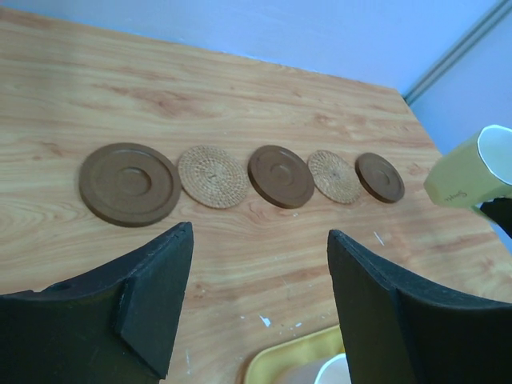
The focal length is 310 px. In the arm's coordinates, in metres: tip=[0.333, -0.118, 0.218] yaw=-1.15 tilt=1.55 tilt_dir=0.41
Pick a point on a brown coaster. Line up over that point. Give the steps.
Brown coaster: at (130, 186)
Going straight down, the gripper lands at: (171, 335)
Gap right in the picture ≈ -0.079 m
Gap up in the picture ≈ 0.147 m
Picture right, in the arm's axes = (cos(yaw), sin(yaw)) = (cos(-1.15), sin(-1.15)) = (0.408, -0.913)
Picture up, in the arm's axes = (-sin(yaw), cos(yaw)) = (0.913, 0.408)
Move = gap right × picture right + gap up × picture up = -0.079 × (0.408, -0.913) + 0.147 × (0.913, 0.408) = (0.102, 0.132) m
Goal = tip + move = (0.333, -0.118) + (0.102, 0.132) = (0.435, 0.014) m
Length of the move = √(0.102² + 0.132²) = 0.167 m
Already lined up (within 0.02 m)? 0.167 ≥ 0.02, so no
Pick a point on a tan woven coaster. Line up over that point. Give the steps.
Tan woven coaster: at (214, 179)
Going straight down, the gripper lands at: (171, 335)
Gap right in the picture ≈ 0.016 m
Gap up in the picture ≈ 0.195 m
Picture right, in the arm's axes = (cos(yaw), sin(yaw)) = (cos(-1.15), sin(-1.15)) = (0.408, -0.913)
Picture up, in the arm's axes = (-sin(yaw), cos(yaw)) = (0.913, 0.408)
Move = gap right × picture right + gap up × picture up = 0.016 × (0.408, -0.913) + 0.195 × (0.913, 0.408) = (0.185, 0.065) m
Goal = tip + move = (0.333, -0.118) + (0.185, 0.065) = (0.518, -0.053) m
Length of the move = √(0.185² + 0.065²) = 0.196 m
Already lined up (within 0.02 m)? 0.196 ≥ 0.02, so no
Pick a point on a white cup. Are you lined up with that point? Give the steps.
White cup: at (312, 372)
Going straight down, the gripper lands at: (171, 335)
Gap right in the picture ≈ 0.107 m
Gap up in the picture ≈ -0.033 m
Picture right, in the arm's axes = (cos(yaw), sin(yaw)) = (cos(-1.15), sin(-1.15)) = (0.408, -0.913)
Picture up, in the arm's axes = (-sin(yaw), cos(yaw)) = (0.913, 0.408)
Move = gap right × picture right + gap up × picture up = 0.107 × (0.408, -0.913) + (-0.033) × (0.913, 0.408) = (0.014, -0.111) m
Goal = tip + move = (0.333, -0.118) + (0.014, -0.111) = (0.347, -0.229) m
Length of the move = √(0.014² + (-0.111)²) = 0.112 m
Lined up (within 0.02 m)? 0.112 ≥ 0.02, so no
